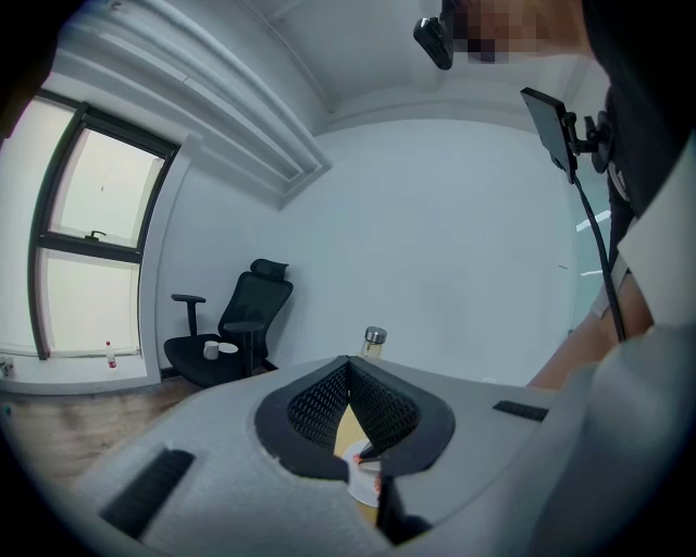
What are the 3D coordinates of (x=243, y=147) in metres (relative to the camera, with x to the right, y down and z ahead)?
(-0.890, -1.093, 1.034)

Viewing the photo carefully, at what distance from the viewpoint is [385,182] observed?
1124 mm

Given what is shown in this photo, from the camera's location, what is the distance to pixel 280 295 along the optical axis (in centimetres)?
119.7

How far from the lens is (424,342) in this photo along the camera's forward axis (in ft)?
3.04

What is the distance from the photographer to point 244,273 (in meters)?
1.31

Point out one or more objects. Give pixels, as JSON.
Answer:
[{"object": "plate", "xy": [359, 482]}]

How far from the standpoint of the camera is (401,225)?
105.3 centimetres

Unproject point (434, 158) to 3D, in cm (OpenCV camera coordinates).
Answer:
(63.6, -87.3, 97.7)

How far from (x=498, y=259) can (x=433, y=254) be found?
412 mm

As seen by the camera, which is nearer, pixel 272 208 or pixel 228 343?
pixel 228 343

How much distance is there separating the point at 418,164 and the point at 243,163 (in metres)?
1.42

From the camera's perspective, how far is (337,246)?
124.4 centimetres

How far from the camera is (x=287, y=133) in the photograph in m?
0.96

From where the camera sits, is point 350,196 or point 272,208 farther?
point 272,208

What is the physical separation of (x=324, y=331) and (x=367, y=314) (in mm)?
371

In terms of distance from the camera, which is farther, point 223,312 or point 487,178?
point 223,312

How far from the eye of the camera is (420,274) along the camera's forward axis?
0.98 metres

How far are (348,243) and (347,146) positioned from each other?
3.209 ft
